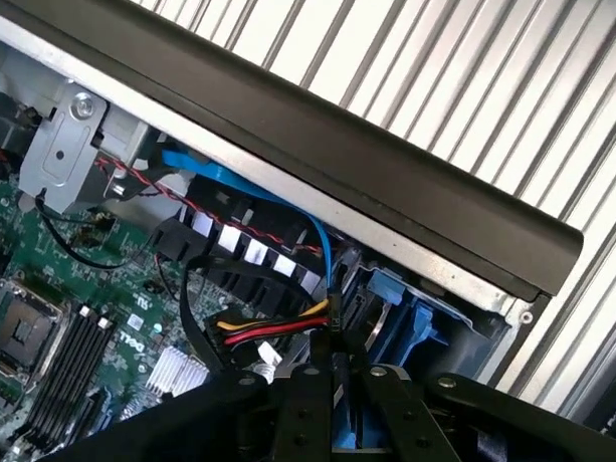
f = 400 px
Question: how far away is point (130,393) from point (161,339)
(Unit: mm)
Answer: 61 millimeters

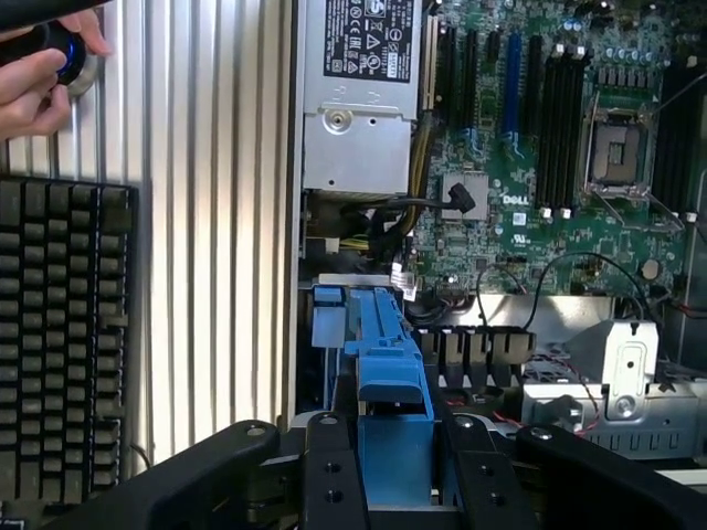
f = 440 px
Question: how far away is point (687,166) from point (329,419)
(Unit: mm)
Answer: 498 millimeters

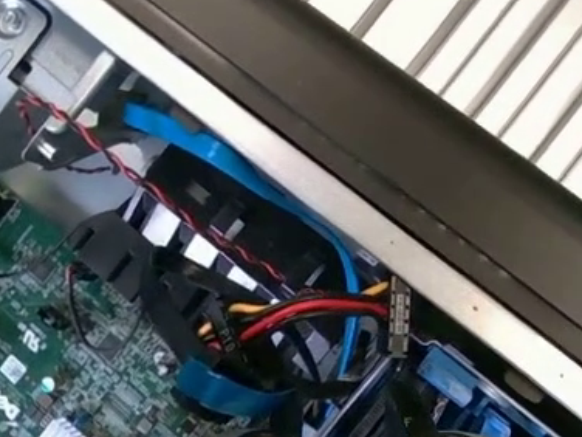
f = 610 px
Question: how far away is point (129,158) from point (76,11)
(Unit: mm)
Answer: 78 millimeters

